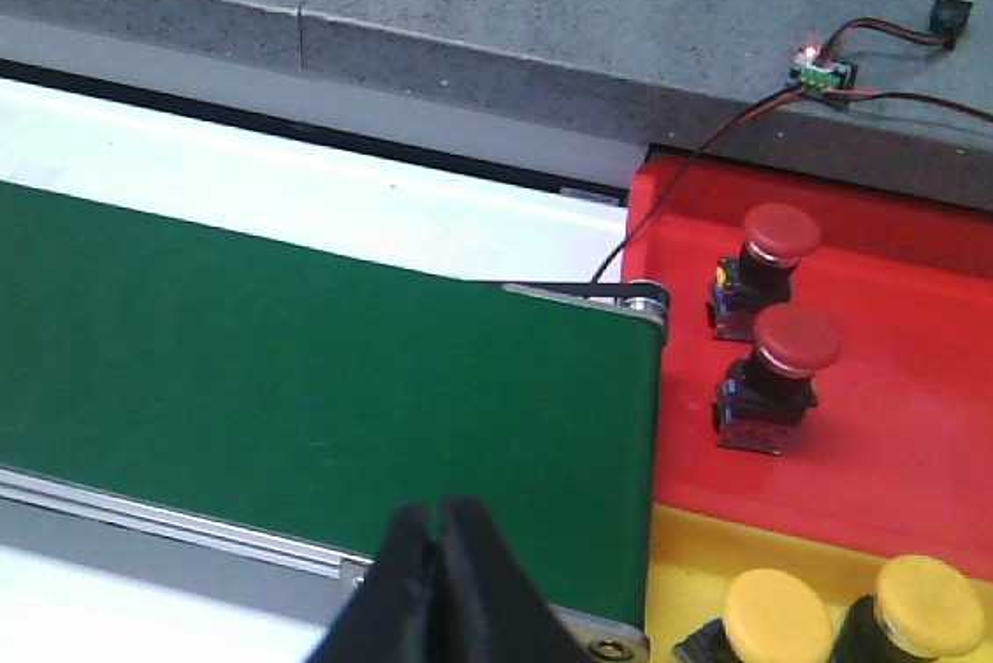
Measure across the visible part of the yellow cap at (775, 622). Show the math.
Physical span ≈ 3.6 cm
Opposite edges: (722, 615), (832, 631)
Apparent span = √((832 − 722)² + (631 − 615)²) = 111 px
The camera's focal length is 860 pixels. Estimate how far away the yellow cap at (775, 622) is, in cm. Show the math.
Distance = focal length × physical span ÷ apparent span = 860 × 3.6 ÷ 111 = 27.9 cm
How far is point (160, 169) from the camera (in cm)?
54.9
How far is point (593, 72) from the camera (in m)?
0.49
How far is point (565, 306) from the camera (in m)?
0.40
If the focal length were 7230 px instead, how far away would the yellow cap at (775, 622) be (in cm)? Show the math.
Distance = focal length × physical span ÷ apparent span = 7230 × 3.6 ÷ 111 = 234.5 cm
